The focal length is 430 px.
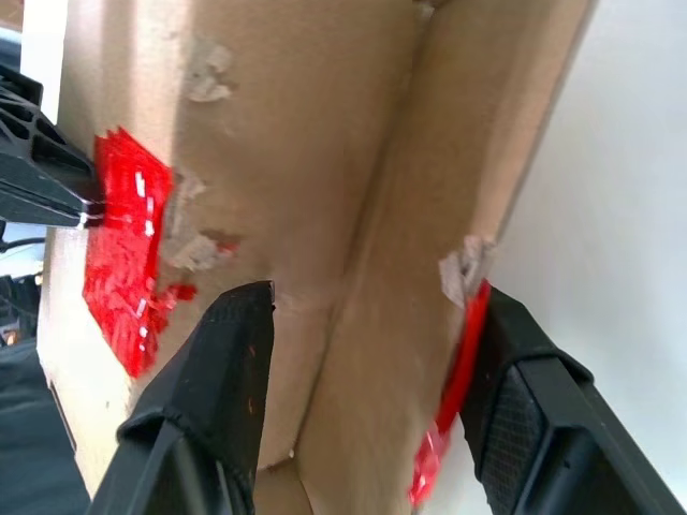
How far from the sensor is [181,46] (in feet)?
0.22

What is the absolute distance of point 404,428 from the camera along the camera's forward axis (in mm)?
80

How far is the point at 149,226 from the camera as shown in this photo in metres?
0.08

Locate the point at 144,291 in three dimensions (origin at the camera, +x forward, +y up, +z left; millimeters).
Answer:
(85, -7, 39)

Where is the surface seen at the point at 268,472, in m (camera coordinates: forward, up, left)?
(0.133, -0.068, 0.022)

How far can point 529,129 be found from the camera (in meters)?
0.06

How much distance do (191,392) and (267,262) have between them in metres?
0.04

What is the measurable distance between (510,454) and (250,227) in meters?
0.06

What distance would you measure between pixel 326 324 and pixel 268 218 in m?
0.04

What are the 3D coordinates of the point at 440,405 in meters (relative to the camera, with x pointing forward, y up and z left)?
(0.071, -0.025, -0.017)

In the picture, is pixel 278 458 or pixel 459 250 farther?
pixel 278 458

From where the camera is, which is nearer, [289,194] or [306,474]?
[289,194]

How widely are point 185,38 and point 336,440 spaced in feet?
0.33

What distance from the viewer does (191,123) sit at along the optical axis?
82 millimetres

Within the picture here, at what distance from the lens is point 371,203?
10.3 cm

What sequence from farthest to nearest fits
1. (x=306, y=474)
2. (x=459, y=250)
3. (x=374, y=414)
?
(x=306, y=474) > (x=374, y=414) > (x=459, y=250)

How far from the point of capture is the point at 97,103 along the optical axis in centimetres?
11.4

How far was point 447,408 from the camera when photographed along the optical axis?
7.1 centimetres

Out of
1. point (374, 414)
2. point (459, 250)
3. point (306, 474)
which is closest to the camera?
point (459, 250)

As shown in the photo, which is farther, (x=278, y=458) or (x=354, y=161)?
(x=278, y=458)

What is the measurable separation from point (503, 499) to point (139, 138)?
3.64 inches

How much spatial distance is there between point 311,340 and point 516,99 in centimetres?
8.2

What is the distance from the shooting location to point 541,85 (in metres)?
0.06
